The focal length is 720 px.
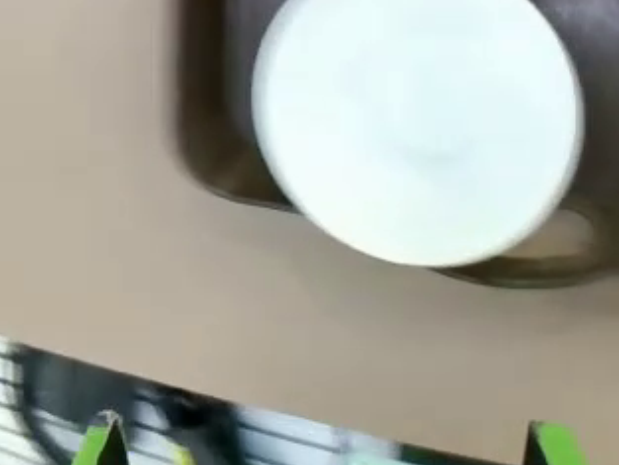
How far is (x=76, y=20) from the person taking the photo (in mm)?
341

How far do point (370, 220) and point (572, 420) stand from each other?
156 millimetres

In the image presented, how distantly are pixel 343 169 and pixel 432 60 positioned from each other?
0.171 ft

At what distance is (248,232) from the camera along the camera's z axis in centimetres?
34.9

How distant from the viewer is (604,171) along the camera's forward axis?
284 mm

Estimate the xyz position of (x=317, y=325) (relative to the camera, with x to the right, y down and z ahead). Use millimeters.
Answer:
(4, 46, 354)

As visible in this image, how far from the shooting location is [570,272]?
10.80 inches

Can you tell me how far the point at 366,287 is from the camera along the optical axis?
33.9 centimetres

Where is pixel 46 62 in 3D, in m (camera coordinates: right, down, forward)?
(-0.138, -0.090, 0.353)

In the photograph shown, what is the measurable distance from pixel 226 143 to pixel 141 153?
0.175 feet

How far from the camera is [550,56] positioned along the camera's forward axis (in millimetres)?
228

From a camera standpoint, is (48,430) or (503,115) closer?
(503,115)

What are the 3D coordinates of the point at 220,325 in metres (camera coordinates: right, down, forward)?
(-0.047, 0.049, 0.372)

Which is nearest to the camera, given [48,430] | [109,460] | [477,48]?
[109,460]

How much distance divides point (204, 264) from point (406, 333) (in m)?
0.11

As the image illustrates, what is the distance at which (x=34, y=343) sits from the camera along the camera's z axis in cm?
42.1

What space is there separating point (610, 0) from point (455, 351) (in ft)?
0.57

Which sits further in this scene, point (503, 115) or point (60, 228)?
point (60, 228)

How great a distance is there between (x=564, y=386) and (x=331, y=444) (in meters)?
0.27

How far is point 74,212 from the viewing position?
37.9 cm

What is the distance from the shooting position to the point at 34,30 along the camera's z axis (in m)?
0.35

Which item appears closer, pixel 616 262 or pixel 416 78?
pixel 416 78

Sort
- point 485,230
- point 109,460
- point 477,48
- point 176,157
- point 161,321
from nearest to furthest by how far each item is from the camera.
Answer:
point 109,460 → point 477,48 → point 485,230 → point 176,157 → point 161,321
